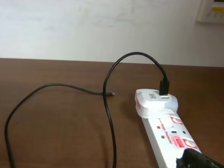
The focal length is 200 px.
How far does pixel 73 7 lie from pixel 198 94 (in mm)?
406

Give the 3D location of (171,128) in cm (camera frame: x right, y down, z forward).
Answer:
(9.8, 7.4, 34.2)

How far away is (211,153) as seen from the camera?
1.129ft

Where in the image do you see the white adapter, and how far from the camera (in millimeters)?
(155,102), 357 millimeters

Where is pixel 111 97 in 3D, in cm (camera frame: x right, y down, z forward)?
(-0.1, 3.1, 46.1)

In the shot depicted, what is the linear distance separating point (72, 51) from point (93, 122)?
1.006ft

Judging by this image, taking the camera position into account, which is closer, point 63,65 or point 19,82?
point 19,82

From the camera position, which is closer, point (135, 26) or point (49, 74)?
point (49, 74)

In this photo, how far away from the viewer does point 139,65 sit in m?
0.639

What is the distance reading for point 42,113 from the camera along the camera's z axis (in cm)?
37.9

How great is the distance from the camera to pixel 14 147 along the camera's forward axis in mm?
298

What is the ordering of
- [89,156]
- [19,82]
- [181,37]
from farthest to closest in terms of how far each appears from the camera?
[181,37] → [19,82] → [89,156]

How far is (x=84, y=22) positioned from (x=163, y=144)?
412 mm

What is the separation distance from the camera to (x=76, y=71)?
1.828 feet

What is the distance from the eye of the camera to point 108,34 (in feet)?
1.968

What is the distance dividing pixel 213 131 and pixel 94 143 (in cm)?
22.9

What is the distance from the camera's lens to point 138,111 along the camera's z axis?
37.6cm

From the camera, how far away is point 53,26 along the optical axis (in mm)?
565
